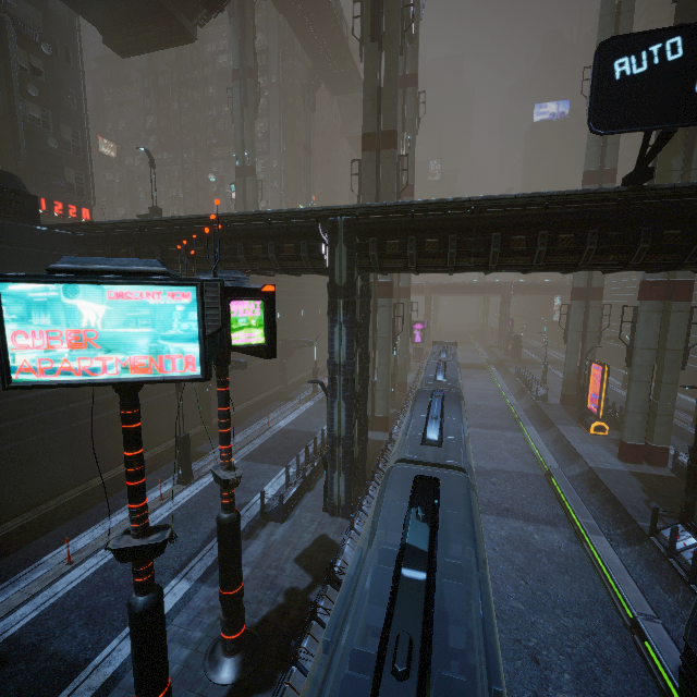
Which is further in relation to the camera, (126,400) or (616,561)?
(616,561)

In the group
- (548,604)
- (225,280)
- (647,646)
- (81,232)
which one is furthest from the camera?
(81,232)

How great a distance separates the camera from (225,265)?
14.4 metres

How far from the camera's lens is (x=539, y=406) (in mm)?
30281

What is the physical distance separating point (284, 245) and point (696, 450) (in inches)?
677

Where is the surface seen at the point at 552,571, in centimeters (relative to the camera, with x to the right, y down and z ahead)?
(776, 847, 1325)

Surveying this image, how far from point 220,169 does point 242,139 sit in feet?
85.8

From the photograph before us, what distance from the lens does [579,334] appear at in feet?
95.0

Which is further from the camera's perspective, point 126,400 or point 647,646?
point 647,646

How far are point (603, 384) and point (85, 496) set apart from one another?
1194 inches

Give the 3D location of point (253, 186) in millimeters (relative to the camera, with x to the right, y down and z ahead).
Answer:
(-9647, -16373, 35281)

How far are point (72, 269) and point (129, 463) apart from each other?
10.1 feet

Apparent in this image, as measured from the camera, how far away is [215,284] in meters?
5.09

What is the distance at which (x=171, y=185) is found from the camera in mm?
60125

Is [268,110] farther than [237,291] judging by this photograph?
Yes

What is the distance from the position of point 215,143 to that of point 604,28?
52.1 metres

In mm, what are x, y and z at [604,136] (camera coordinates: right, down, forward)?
(19594, -16183, 26625)

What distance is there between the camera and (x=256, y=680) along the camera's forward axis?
837 centimetres

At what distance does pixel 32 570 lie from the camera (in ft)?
38.2

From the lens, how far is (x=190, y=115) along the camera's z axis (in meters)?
58.5

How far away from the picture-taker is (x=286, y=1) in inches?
1475

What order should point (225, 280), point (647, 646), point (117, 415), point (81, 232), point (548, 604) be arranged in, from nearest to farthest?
point (225, 280) → point (647, 646) → point (548, 604) → point (81, 232) → point (117, 415)

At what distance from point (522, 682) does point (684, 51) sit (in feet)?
51.6
